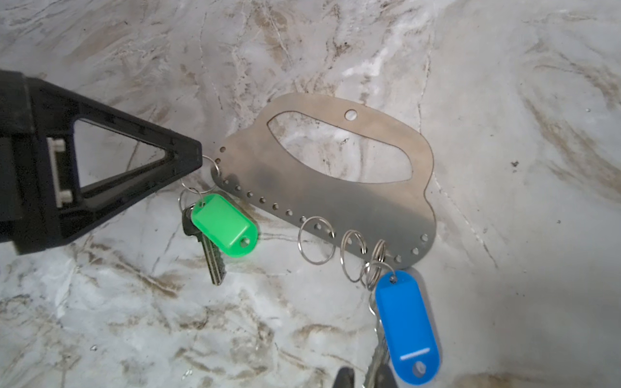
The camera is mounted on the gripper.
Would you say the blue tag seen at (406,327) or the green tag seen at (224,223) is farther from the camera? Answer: I'd go with the green tag.
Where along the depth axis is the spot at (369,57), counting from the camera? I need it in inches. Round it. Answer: Estimated at 9 in.
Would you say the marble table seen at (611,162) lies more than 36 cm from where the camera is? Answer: no
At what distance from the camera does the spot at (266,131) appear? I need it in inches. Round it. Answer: It's roughly 9 in from the lens.
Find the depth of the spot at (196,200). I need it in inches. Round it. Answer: Roughly 9 in.
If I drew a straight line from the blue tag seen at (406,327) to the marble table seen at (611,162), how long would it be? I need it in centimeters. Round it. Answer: About 13 cm, straight-line.
